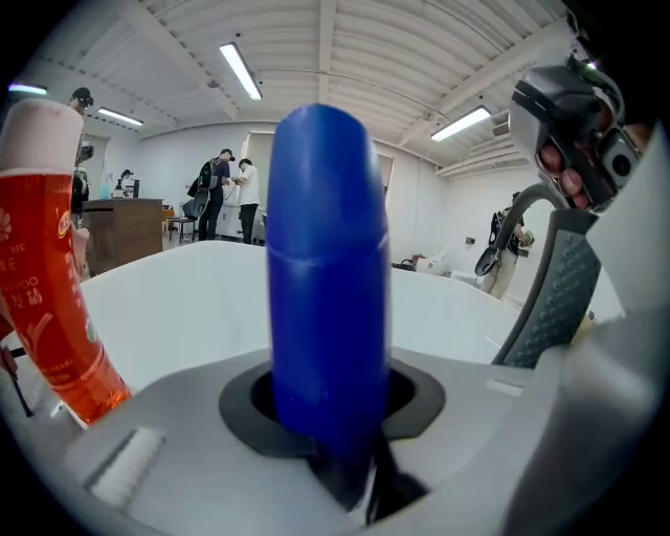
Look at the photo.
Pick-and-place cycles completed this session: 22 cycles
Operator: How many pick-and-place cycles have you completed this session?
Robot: I have completed 22 cycles this session.
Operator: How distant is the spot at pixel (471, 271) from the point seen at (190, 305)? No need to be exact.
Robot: Around 12 ft.
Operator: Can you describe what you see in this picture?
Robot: A blue cylindrical object stands upright in the middle of a fisheye view, with a red bottle with a pale cap on the left, a white surface behind, and people standing in a white-walled room in the background.
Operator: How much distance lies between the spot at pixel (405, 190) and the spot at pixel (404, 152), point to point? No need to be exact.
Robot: Around 3 ft.
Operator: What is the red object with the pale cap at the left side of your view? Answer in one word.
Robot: Bottle
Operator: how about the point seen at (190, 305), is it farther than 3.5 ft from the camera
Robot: No.
